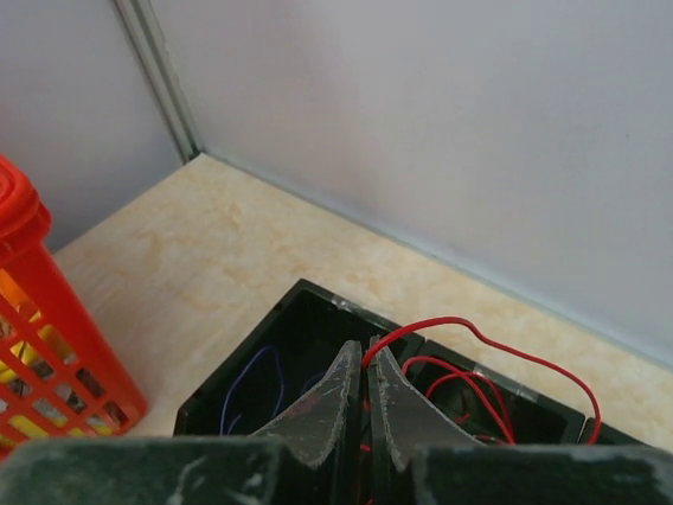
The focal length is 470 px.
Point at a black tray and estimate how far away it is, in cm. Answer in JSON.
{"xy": [309, 325], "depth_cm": 41.4}
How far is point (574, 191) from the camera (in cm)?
37.1
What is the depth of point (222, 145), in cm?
63.6
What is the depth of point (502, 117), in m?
0.366
